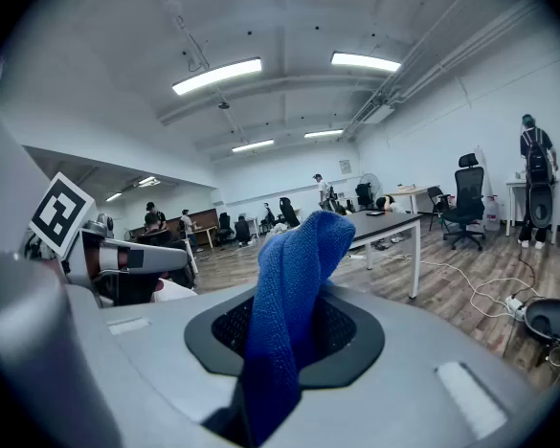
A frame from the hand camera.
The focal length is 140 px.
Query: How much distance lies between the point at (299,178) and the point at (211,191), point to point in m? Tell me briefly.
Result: About 3.30 m apart.
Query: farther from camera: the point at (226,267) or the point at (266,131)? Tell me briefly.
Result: The point at (266,131) sits farther back.
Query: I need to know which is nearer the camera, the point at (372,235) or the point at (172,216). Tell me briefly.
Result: The point at (372,235) is closer.
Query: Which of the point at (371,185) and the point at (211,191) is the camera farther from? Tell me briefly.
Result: Looks like the point at (211,191).
